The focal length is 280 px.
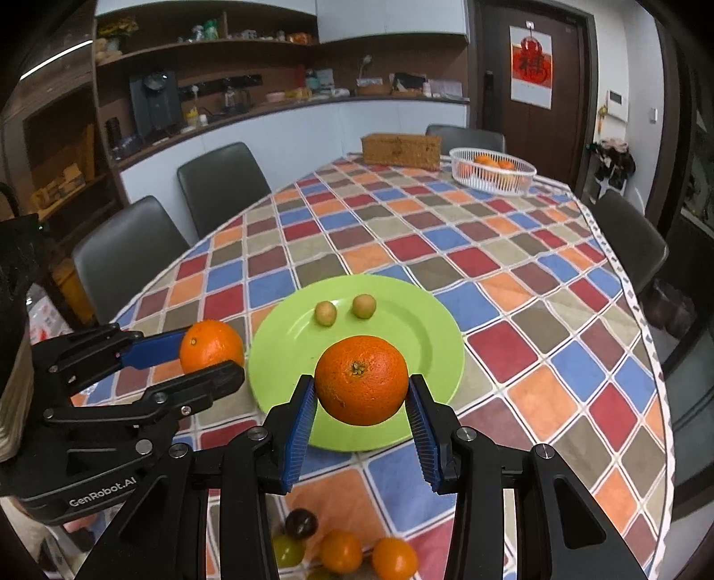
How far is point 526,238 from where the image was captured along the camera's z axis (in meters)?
0.457

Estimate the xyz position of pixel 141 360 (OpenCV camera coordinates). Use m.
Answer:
(-0.131, 0.031, 0.123)

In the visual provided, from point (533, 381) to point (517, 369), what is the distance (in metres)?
0.023

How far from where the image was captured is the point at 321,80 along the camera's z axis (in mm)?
1704

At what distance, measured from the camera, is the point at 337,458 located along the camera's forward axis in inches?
8.29

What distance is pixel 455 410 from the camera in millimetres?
235

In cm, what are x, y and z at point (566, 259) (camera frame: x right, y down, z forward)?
(38.2, -9.0, 40.5)

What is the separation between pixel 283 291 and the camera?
0.380m

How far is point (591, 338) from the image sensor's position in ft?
0.899

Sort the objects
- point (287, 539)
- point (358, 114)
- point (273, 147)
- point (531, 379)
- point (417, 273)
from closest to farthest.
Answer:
point (287, 539), point (531, 379), point (417, 273), point (273, 147), point (358, 114)

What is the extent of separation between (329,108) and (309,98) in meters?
0.284

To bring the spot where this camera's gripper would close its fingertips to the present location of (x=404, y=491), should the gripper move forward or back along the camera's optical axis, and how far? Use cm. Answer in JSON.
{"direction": "forward", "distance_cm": 5.6}

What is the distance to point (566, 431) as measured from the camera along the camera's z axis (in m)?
0.198

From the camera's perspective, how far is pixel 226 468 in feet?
0.194

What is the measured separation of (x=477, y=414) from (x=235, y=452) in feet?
0.746

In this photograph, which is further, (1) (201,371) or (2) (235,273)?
(2) (235,273)

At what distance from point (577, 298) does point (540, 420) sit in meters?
0.234

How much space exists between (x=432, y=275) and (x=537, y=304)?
0.521ft

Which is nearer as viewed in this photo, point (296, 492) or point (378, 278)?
point (296, 492)

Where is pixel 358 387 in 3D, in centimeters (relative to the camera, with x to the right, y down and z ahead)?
(-0.1, 3.1, 10.5)

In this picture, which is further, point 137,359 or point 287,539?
point 287,539

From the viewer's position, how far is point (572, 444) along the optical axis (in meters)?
0.186

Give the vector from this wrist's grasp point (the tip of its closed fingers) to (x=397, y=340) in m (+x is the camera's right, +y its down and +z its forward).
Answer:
(0.038, -0.001, 0.166)

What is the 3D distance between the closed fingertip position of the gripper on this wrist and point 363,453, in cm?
12.2

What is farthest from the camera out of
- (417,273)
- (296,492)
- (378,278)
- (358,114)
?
(358,114)

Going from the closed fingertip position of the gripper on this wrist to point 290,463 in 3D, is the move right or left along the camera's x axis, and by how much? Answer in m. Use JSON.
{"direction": "left", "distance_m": 0.022}

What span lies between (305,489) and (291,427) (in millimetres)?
157
